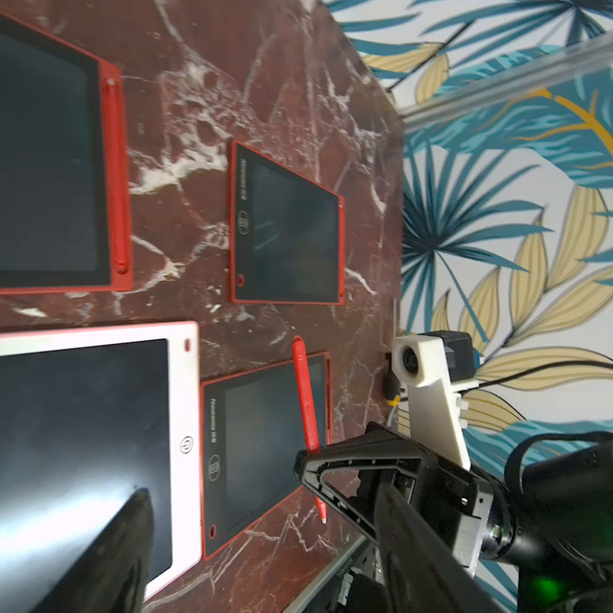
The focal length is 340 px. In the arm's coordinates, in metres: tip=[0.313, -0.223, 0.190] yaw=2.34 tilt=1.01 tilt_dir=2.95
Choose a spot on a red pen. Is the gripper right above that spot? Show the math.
Red pen: pixel (300, 360)
Spot straight below the gripper: (33, 407)
Gap right in the image ≈ 0.120 m
Gap up in the image ≈ 0.022 m
Image right, in the arm's axes = (cos(yaw), sin(yaw)) = (cos(2.34), sin(2.34)) = (-0.696, 0.718)
Image up, in the arm's axes = (-sin(yaw), cos(yaw)) = (-0.718, -0.696)
Move = gap right · image right + gap up · image up = 0.120 · (-0.696, 0.718) + 0.022 · (-0.718, -0.696) = (-0.099, 0.071) m
Goal = tip + move = (0.313, -0.223) + (-0.099, 0.071) = (0.214, -0.152) m
Distance to move = √((-0.099)² + 0.071²) = 0.122 m
Lined up (within 0.02 m)? 0.122 ≥ 0.02, so no
